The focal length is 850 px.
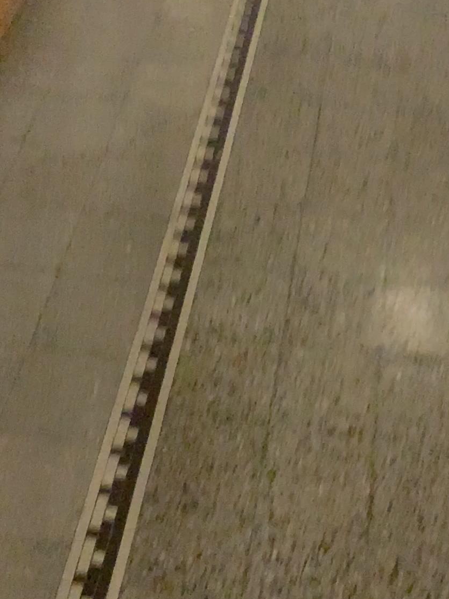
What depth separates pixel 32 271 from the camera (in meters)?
1.86

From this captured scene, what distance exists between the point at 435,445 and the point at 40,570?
0.74m

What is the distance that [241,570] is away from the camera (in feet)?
4.66

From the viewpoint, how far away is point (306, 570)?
1.42 metres

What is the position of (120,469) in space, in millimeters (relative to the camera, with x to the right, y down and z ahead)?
(-188, 309, 1547)

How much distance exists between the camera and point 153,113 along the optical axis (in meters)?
2.21

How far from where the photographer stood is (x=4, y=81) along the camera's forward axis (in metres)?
2.31

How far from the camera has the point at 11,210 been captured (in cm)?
198

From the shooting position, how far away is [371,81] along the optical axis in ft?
7.59

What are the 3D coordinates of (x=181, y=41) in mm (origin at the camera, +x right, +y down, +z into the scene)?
(-119, -720, 2428)

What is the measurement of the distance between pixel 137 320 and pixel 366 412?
51cm

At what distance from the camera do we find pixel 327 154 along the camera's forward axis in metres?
2.12

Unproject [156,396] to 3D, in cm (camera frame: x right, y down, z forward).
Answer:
(-13, 19, 165)

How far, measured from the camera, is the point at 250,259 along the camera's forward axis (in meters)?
1.89

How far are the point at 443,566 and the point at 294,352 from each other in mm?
512

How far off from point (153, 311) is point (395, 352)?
1.66 feet

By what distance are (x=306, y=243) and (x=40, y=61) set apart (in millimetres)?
964
